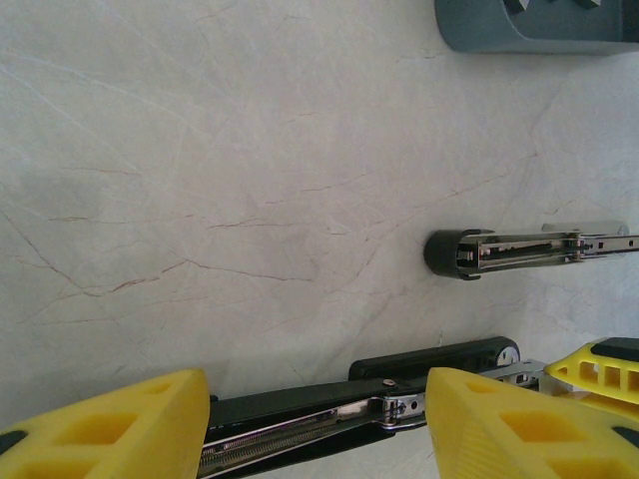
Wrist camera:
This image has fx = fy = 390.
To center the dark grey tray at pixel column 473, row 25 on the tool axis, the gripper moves 3.3 inches right and 3.3 inches up.
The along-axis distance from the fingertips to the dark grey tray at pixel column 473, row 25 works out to 6.4 inches.
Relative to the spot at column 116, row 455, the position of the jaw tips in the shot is higher.
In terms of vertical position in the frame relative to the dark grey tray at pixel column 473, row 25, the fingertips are further down.
